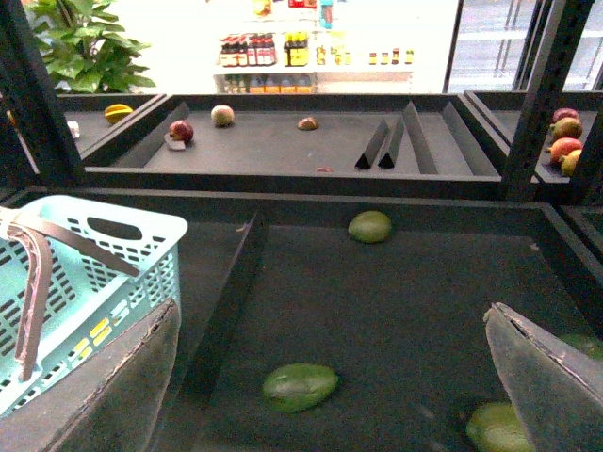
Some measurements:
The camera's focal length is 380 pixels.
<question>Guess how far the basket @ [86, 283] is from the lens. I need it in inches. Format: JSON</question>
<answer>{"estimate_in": 24.8}</answer>
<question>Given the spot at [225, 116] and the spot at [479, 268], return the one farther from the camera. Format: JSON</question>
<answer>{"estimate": "spot at [225, 116]"}</answer>
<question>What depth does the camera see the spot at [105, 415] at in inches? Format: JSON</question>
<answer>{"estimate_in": 2.7}</answer>
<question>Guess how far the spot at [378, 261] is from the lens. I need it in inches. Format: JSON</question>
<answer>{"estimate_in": 29.5}</answer>
